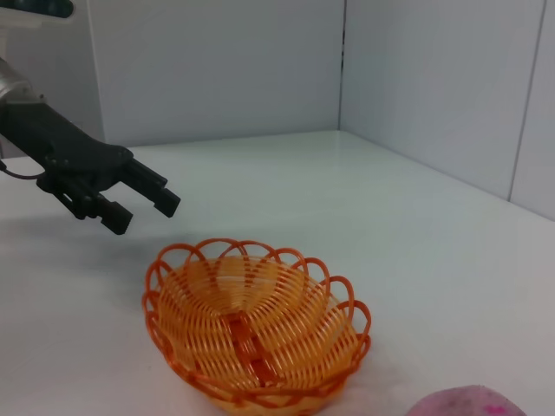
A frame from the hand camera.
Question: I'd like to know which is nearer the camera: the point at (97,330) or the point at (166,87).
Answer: point at (97,330)

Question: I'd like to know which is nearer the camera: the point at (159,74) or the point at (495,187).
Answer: point at (495,187)

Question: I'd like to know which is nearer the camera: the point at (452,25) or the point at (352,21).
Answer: point at (452,25)

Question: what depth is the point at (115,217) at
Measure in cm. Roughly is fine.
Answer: 39

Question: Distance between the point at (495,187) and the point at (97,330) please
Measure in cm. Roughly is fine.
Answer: 46

